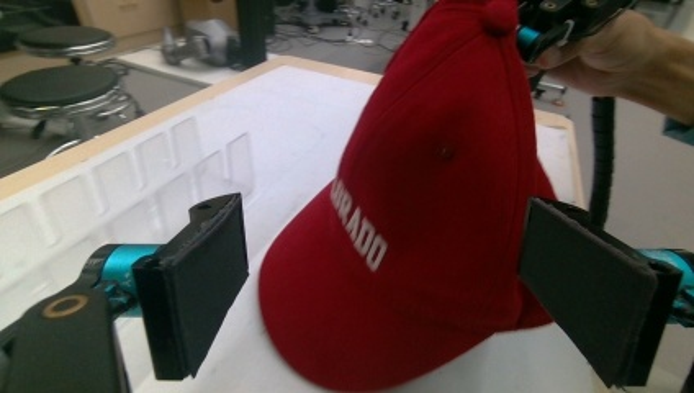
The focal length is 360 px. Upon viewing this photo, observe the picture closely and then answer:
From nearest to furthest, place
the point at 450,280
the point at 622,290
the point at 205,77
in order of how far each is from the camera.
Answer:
the point at 622,290 < the point at 450,280 < the point at 205,77

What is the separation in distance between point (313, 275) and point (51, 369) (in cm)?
17.8

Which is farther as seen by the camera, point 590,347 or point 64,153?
point 64,153

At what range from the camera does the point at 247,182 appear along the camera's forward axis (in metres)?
0.352

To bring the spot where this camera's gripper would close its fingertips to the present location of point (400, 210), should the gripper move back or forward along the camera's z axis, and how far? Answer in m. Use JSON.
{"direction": "forward", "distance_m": 0.066}

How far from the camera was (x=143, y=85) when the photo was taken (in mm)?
2077

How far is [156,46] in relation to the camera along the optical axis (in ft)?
8.535

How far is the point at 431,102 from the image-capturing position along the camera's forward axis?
0.538ft

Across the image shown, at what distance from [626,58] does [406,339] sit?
0.253 m

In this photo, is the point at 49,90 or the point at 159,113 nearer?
the point at 159,113

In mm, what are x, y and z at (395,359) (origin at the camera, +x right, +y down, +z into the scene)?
(27, 90, 197)

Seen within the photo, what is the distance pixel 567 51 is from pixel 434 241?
0.542ft

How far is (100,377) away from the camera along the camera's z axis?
0.149 ft

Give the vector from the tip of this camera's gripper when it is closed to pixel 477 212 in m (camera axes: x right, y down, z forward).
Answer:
(0.050, 0.000, 0.050)

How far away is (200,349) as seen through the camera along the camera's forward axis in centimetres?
7.6

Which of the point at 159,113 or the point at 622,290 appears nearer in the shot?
the point at 622,290

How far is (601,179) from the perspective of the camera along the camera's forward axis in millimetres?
352

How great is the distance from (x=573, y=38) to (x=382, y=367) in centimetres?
22.7

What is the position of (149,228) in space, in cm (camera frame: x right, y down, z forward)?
(-14.2, 2.3, 25.4)

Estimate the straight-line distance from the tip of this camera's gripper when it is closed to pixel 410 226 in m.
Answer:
0.069

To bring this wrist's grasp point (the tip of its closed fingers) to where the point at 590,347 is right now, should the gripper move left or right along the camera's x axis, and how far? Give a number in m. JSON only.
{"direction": "right", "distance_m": 0.038}

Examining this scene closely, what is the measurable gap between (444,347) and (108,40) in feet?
5.541

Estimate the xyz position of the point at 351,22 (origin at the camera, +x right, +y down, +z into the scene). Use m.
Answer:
(0.041, -1.834, 3.722)

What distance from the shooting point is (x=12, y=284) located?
0.184 meters

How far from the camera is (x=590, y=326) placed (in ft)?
0.226

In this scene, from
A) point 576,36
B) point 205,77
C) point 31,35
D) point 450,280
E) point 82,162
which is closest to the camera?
point 450,280

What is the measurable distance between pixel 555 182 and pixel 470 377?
11.52 inches
